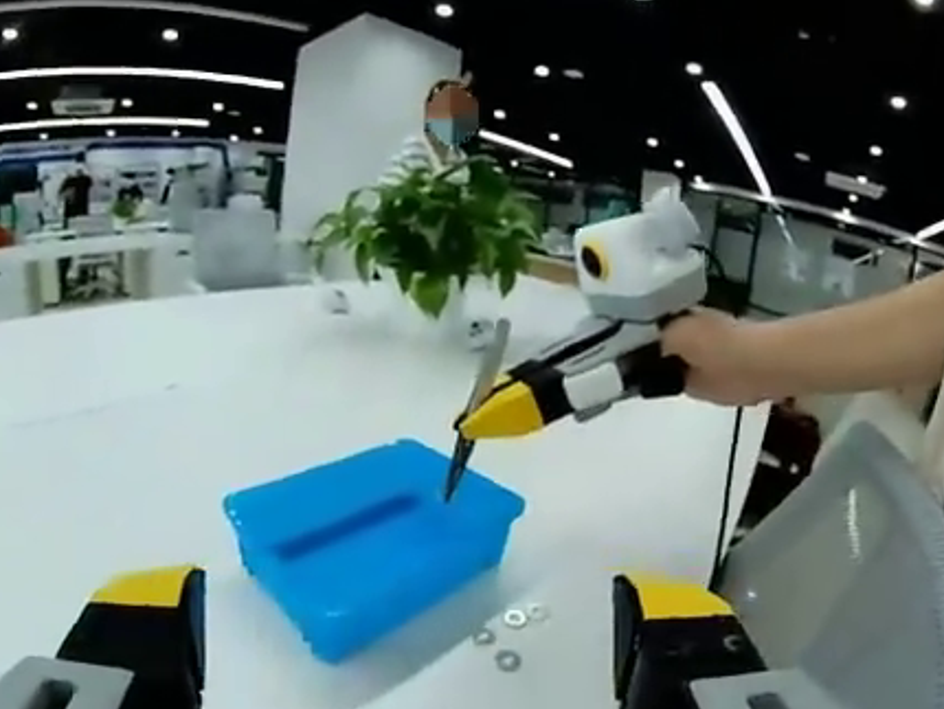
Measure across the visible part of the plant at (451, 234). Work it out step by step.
Real size ≈ 32.6 cm
Opposite edges: (356, 265), (532, 208)
Size in pixels = √((532 - 356)² + (265 - 208)²) = 185 px
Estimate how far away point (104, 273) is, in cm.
368.2
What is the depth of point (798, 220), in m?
3.78
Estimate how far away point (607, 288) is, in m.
0.28
